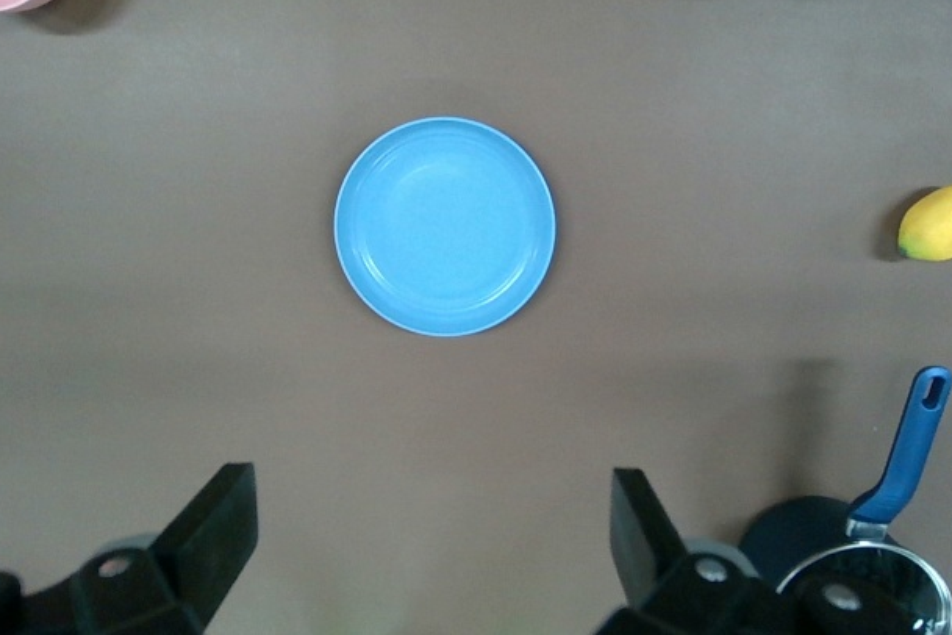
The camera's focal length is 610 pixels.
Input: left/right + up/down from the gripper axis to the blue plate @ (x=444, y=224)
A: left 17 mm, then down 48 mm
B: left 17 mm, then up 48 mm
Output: B: left 17 mm, then up 48 mm
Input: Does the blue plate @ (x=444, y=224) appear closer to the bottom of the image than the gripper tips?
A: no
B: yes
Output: A: no
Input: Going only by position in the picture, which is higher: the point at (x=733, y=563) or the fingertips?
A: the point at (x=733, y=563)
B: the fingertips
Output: B: the fingertips
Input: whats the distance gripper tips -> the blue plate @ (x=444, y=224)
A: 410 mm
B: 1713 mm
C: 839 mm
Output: A: 410 mm
